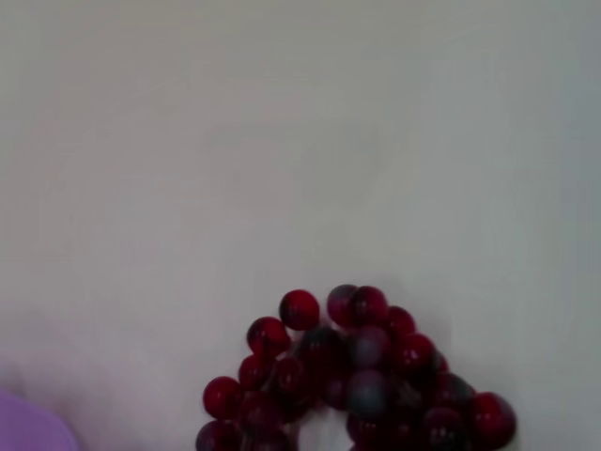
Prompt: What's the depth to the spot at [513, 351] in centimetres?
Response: 26.6 cm

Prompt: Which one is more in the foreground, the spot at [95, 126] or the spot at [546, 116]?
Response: the spot at [546, 116]

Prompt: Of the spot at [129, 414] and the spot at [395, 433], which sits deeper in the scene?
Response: the spot at [129, 414]

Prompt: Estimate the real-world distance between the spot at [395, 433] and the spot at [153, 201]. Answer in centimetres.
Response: 21.3 cm

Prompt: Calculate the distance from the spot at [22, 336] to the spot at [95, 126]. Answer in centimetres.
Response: 15.4 cm

